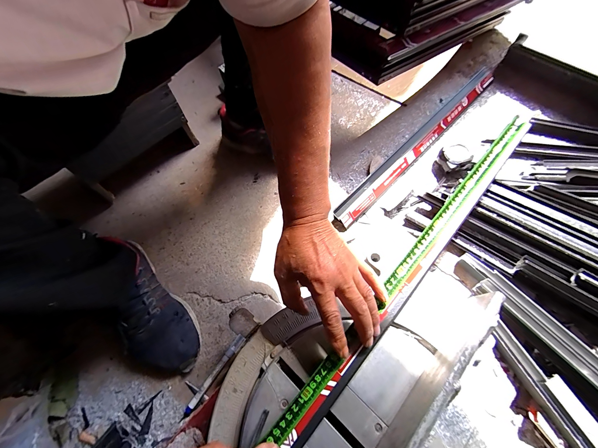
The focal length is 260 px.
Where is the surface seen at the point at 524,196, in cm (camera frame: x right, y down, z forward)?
(42.4, -5.2, 48.0)

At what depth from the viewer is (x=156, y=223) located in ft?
1.919

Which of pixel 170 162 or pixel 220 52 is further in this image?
pixel 220 52

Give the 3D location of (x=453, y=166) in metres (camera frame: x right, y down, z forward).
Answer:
(0.333, -0.124, 0.550)

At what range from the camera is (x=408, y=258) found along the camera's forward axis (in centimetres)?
36.7

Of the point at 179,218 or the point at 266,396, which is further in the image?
the point at 179,218

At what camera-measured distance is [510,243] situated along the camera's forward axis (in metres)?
0.456

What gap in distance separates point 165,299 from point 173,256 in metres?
0.115

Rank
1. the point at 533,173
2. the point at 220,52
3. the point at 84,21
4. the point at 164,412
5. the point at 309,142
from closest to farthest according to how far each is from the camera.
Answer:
the point at 84,21 → the point at 309,142 → the point at 164,412 → the point at 533,173 → the point at 220,52

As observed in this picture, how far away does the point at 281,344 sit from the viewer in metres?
0.357

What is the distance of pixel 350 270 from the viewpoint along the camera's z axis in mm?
312

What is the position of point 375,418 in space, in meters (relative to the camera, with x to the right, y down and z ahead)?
(0.093, 0.234, 0.307)

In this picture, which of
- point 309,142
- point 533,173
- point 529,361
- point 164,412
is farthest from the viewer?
point 533,173

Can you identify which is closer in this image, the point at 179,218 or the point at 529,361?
the point at 529,361

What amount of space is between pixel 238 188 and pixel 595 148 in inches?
31.64

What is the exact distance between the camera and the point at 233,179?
61.6 cm

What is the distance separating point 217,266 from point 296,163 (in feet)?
1.039

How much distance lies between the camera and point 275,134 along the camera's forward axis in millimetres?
300

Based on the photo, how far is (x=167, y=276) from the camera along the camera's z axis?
0.516 meters

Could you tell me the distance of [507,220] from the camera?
0.463 meters

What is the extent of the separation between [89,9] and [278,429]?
42.5 cm

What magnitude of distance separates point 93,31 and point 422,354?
1.601 ft

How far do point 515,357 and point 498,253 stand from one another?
169 mm
